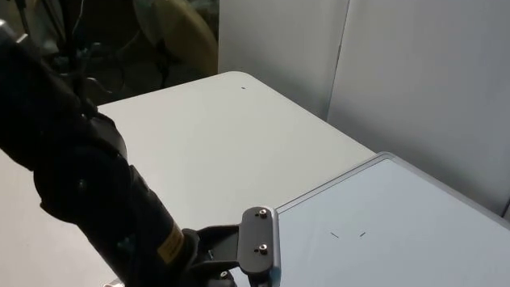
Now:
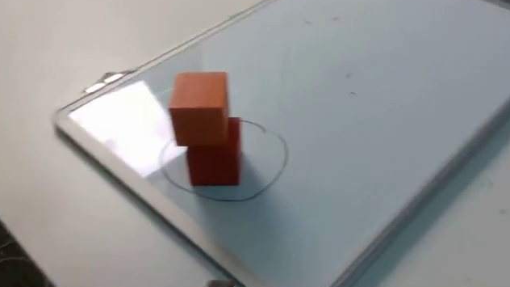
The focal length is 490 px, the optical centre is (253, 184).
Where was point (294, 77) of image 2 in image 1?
out of view
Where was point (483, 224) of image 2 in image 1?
out of view
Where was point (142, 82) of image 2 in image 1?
out of view
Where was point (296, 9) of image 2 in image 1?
[324, 217]
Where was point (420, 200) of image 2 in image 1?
out of view
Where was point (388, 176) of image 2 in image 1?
out of view
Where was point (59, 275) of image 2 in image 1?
out of view
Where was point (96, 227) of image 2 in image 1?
out of view
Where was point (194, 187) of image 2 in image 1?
out of view
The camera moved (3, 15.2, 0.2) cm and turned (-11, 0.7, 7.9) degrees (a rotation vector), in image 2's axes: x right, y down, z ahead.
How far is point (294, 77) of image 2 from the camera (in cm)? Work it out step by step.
Same point in image 1: out of view, so can't triangulate
Depth ≈ 62.0 cm
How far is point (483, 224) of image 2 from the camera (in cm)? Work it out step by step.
Same point in image 1: out of view, so can't triangulate
Depth ≈ 48.0 cm
